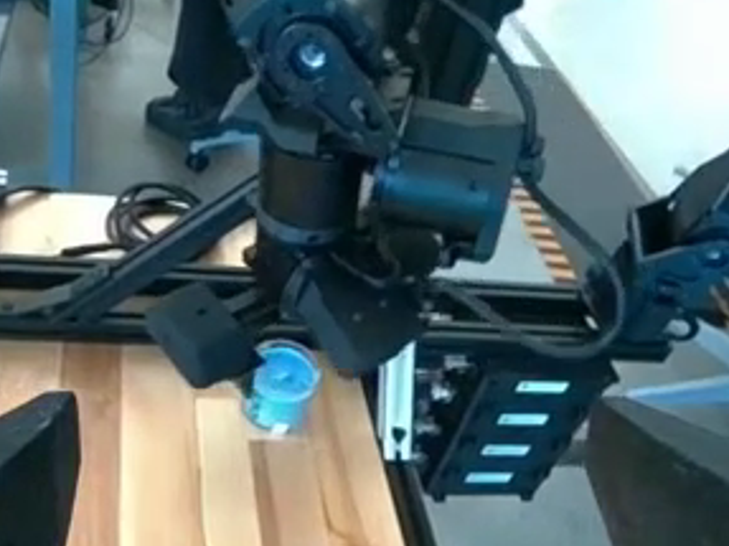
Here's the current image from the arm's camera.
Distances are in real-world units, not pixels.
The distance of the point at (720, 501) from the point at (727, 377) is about 212 cm.
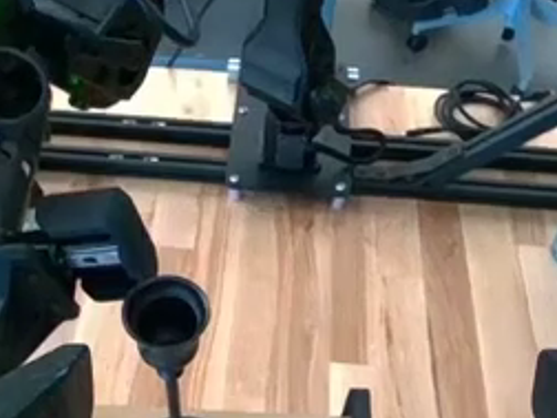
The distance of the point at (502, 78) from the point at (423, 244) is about 180 cm.
